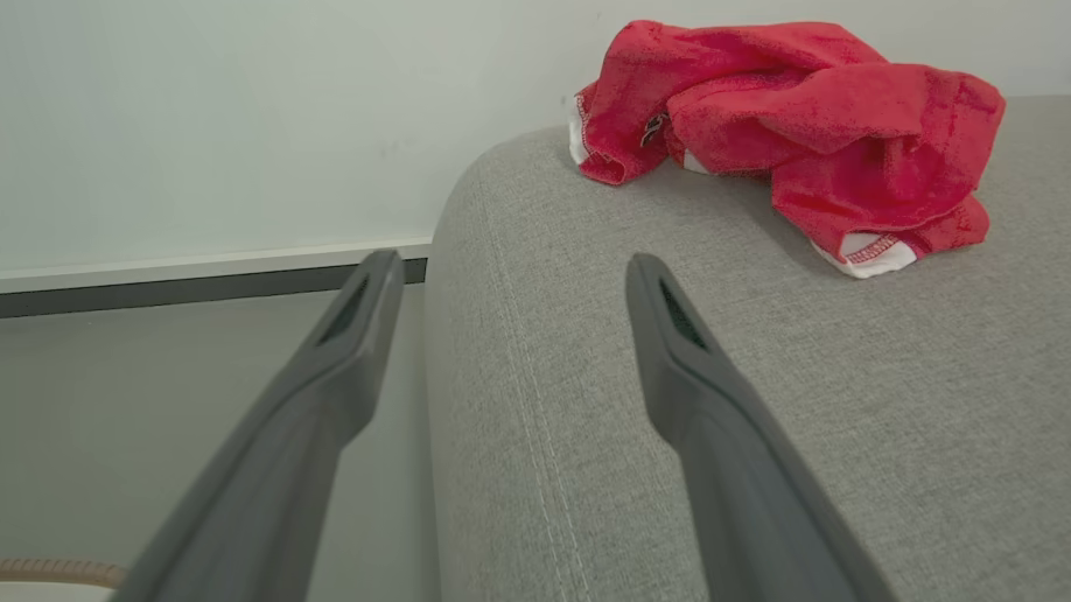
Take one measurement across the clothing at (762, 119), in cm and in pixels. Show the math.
True size ≈ 18.1 cm
Endpoints: (604, 61), (975, 198)
Size in pixels = √((975 - 604)² + (198 - 61)²) = 395 px
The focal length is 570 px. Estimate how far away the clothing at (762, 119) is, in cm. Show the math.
Depth = focal length · true size / size in pixels = 570 · 18.1 / 395 = 26.1 cm
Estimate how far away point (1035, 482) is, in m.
0.171
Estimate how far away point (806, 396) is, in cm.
20.4
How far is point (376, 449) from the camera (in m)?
0.575
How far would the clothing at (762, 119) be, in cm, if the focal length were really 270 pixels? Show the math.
Depth = focal length · true size / size in pixels = 270 · 18.1 / 395 = 12.4 cm
